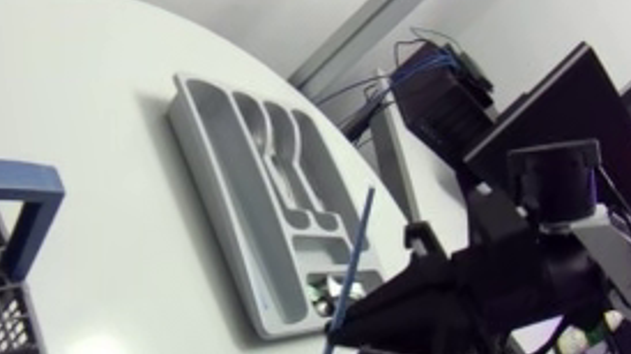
Question: How far does pixel [178, 104] lie from the point of view of this shot?
A. 654 mm
B. 311 mm
Answer: A

Question: Estimate the camera's range to pixel [242, 86].
A. 1381 mm
B. 901 mm
Answer: B

Question: quick check: pixel [236, 316] or pixel [358, 28] closer to cam?
A. pixel [358, 28]
B. pixel [236, 316]
Answer: B

Question: Identify whichever of pixel [424, 70] and pixel [459, 341] lies farther from the camera.
A. pixel [424, 70]
B. pixel [459, 341]
Answer: A

Question: What distance is pixel [507, 8] from the camera at?
A. 2129 mm
B. 3294 mm
Answer: A

